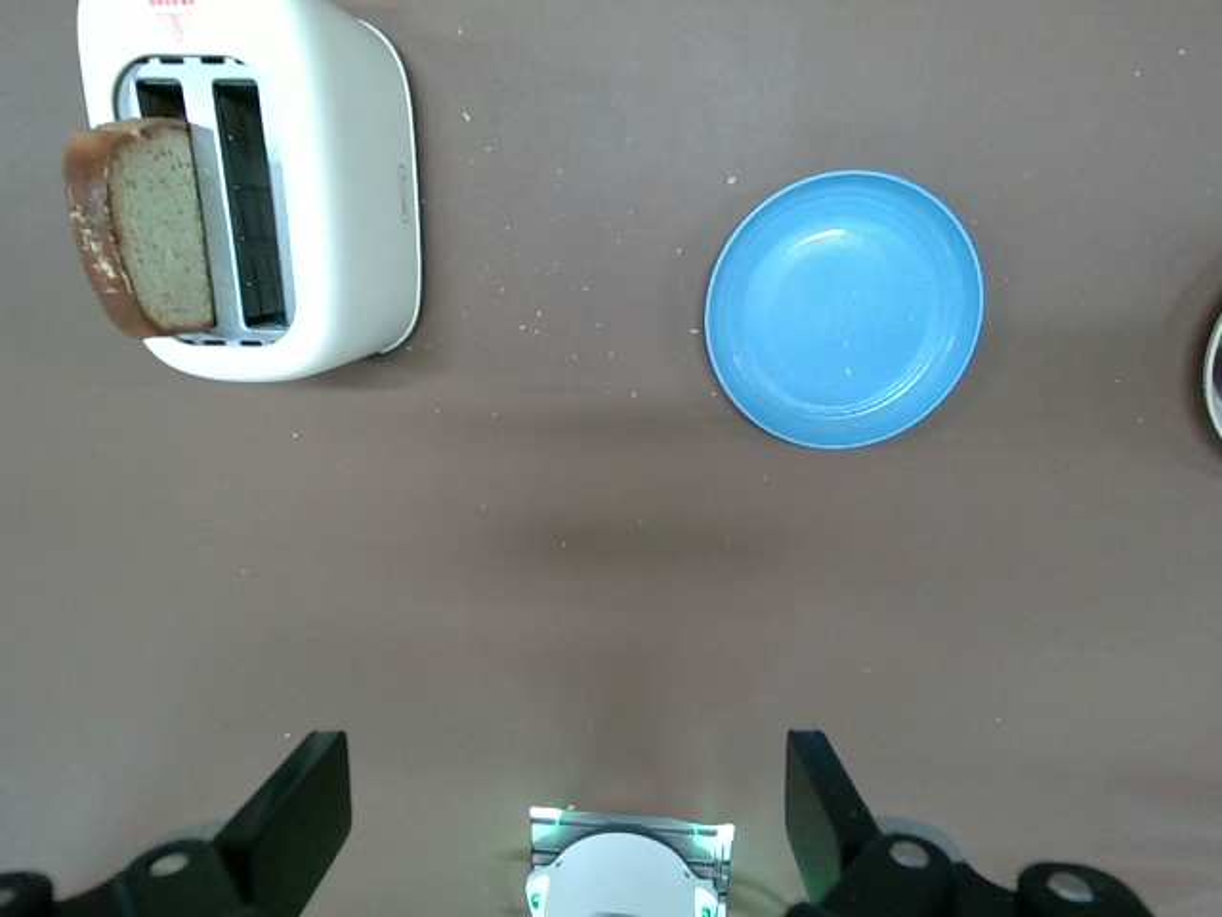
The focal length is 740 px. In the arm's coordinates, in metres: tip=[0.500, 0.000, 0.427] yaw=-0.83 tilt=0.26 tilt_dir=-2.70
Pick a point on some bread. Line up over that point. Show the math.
Bread: at (128, 170)
Where the gripper would land: (647, 363)
Error right in the image: about -0.237 m
Error up in the image: about 0.135 m
Image right, in the arm's axes = (cos(yaw), sin(yaw)) = (cos(-0.83), sin(-0.83)) = (0.675, -0.738)
Image up, in the arm's axes = (-sin(yaw), cos(yaw)) = (0.738, 0.675)
Move = error right * image right + error up * image up = -0.237 * (0.675, -0.738) + 0.135 * (0.738, 0.675) = (-0.060, 0.266) m
New position = tip + move = (0.500, 0.000) + (-0.060, 0.266) = (0.440, 0.266) m
Length of the move = sqrt((-0.060)^2 + 0.266^2) = 0.273 m
Lined up before the move (within 0.02 m)? 0.273 >= 0.02, so no
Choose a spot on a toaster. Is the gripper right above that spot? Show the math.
Toaster: at (291, 90)
Where the gripper would land: (647, 363)
Error right in the image: about -0.178 m
Error up in the image: about 0.175 m
Image right, in the arm's axes = (cos(yaw), sin(yaw)) = (cos(-0.83), sin(-0.83)) = (0.675, -0.738)
Image up, in the arm's axes = (-sin(yaw), cos(yaw)) = (0.738, 0.675)
Move = error right * image right + error up * image up = -0.178 * (0.675, -0.738) + 0.175 * (0.738, 0.675) = (0.009, 0.249) m
New position = tip + move = (0.500, 0.000) + (0.009, 0.249) = (0.509, 0.249) m
Length of the move = sqrt(0.009^2 + 0.249^2) = 0.249 m
Lined up (within 0.02 m)? 0.249 >= 0.02, so no
